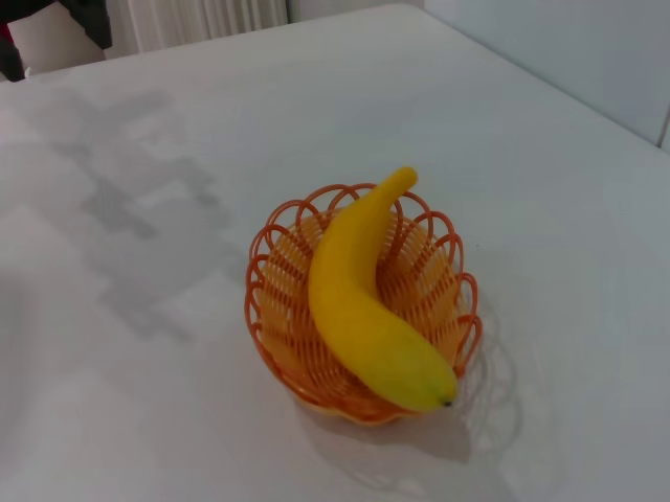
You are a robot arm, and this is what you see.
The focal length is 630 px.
The camera sees the basket @ (281, 274) at a depth of 371 mm.
Taking depth into account, the basket @ (281, 274) and point (304, 179) are 145 mm apart.
Looking through the camera, point (398, 121) is about 562 mm away.
The estimated depth of point (329, 156) from the camera is 523 mm.
Along the camera's viewing axis, point (552, 68) is 596 mm out.
